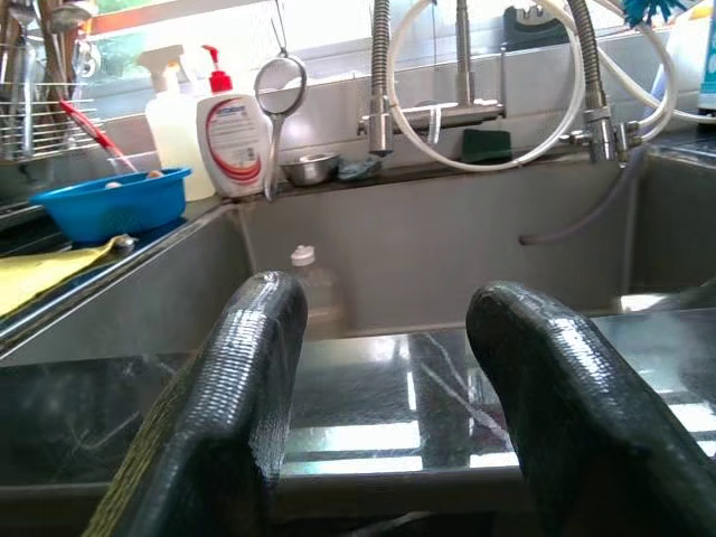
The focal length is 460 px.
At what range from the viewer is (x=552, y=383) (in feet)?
0.22

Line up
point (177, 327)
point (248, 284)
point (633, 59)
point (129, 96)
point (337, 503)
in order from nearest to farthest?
1. point (248, 284)
2. point (337, 503)
3. point (177, 327)
4. point (633, 59)
5. point (129, 96)

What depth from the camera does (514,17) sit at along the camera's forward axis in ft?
1.97

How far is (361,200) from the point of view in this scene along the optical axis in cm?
59.2

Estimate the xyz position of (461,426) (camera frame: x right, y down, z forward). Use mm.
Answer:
(30, 49, 136)

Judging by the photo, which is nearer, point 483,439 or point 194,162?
point 483,439

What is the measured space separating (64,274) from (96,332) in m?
0.07

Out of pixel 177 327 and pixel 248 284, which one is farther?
pixel 177 327

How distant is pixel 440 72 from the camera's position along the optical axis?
584 millimetres

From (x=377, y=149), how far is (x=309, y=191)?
21.0 cm

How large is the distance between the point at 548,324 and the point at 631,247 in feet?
1.92

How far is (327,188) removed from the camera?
1.946 ft

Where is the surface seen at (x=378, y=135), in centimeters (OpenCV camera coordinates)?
(1.4, -11.6, 40.4)

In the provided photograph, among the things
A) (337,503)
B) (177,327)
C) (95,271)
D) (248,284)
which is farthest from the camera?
(177,327)

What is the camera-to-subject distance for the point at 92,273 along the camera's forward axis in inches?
14.14

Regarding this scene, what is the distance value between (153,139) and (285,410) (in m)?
0.66

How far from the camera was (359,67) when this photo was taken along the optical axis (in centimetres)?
67.1

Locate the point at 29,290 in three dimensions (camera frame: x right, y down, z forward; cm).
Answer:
(-24.8, 1.9, 33.2)

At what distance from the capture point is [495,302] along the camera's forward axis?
93mm

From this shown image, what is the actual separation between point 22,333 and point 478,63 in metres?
0.54

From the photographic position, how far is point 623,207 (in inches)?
22.15

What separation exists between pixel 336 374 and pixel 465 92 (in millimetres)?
475

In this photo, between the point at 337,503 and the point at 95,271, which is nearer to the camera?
the point at 337,503
